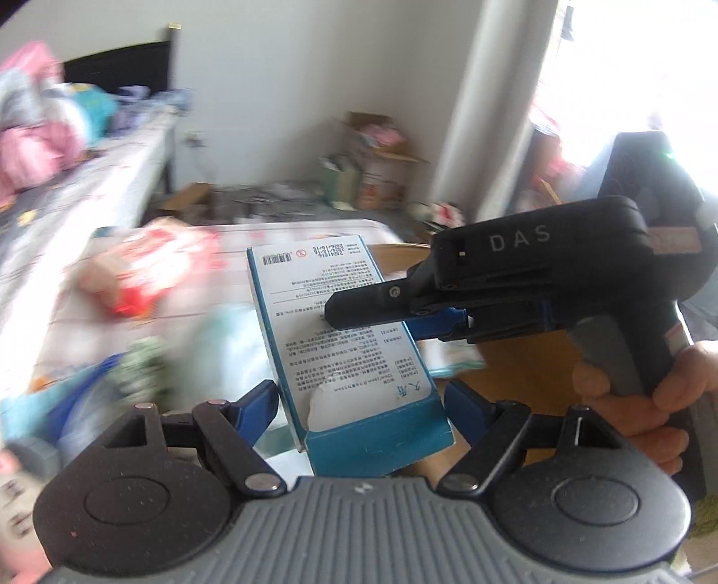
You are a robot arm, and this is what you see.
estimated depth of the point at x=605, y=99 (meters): 1.5
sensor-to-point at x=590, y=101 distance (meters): 1.6
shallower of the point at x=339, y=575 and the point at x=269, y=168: point at x=339, y=575
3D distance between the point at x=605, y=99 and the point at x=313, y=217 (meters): 2.2
